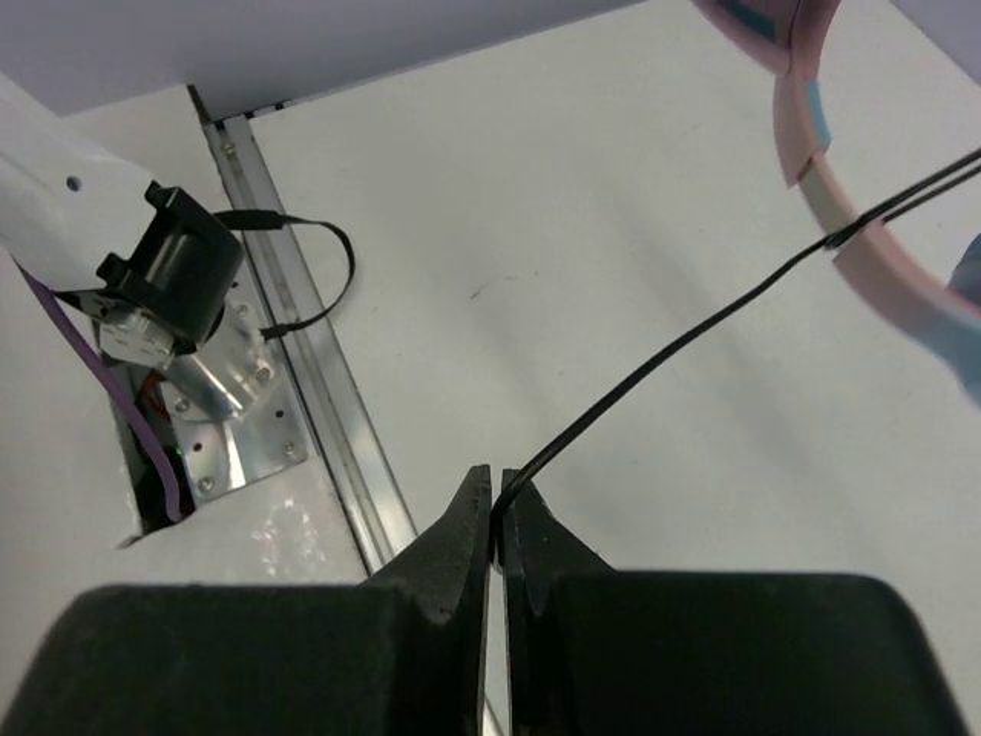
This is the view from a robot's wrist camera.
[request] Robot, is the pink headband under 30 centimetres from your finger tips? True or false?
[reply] true
